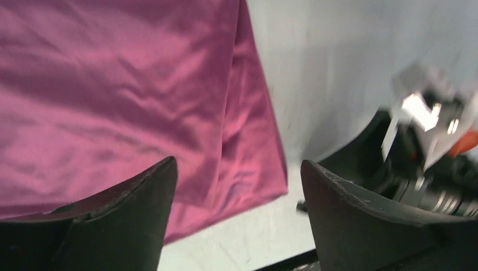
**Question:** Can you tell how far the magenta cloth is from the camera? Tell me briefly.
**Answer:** About 0.217 m.

